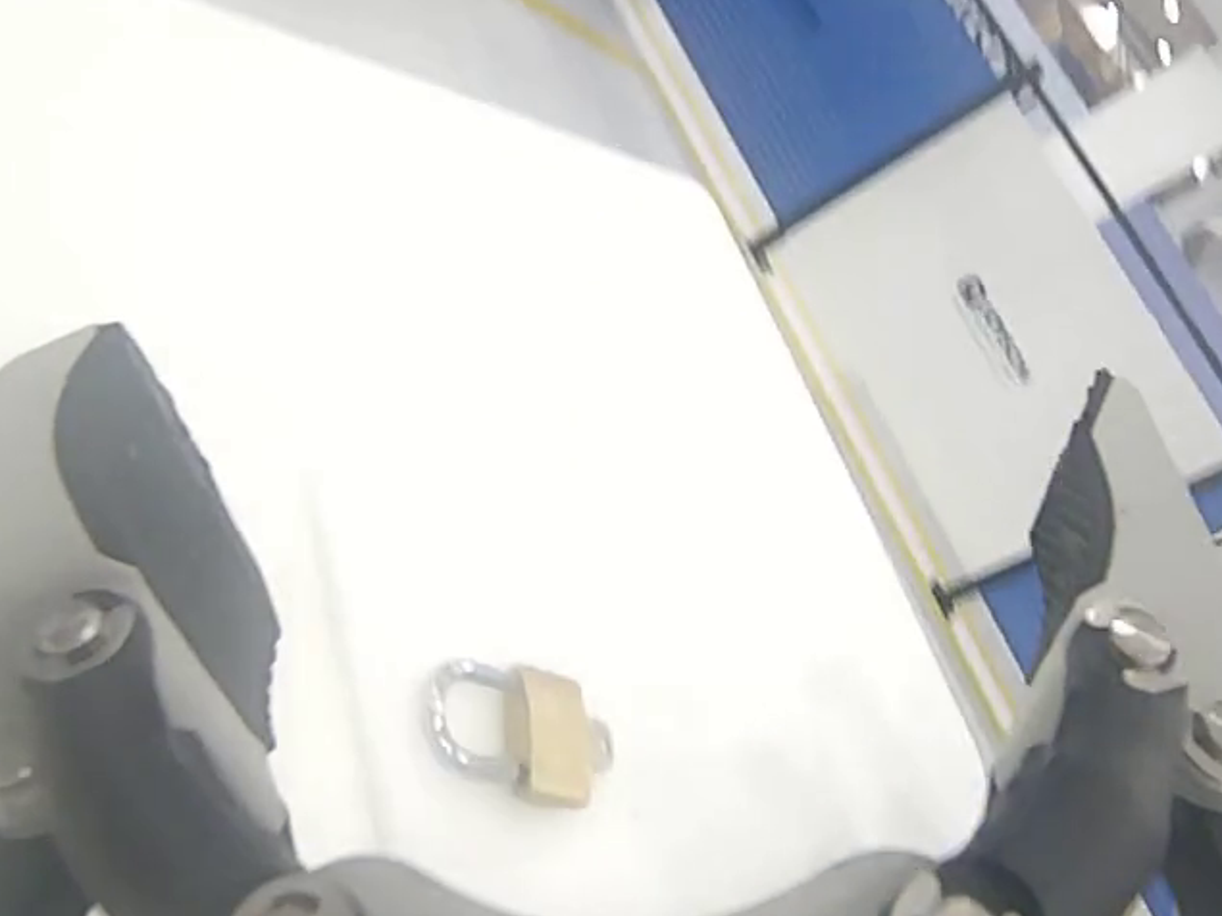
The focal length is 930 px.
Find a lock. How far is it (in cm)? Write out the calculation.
Pixel: (551, 759)
Edges: (494, 780), (541, 670)
Size in the image = sqrt((541 - 494)**2 + (780 - 670)**2) = 120 px
Physical size ~ 4.2 cm
Depth = focal length * physical size / size in the image = 930 * 4.2 / 120 = 32.5 cm
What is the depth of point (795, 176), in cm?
343.3
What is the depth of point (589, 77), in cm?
309.4
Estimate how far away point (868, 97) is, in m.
3.304
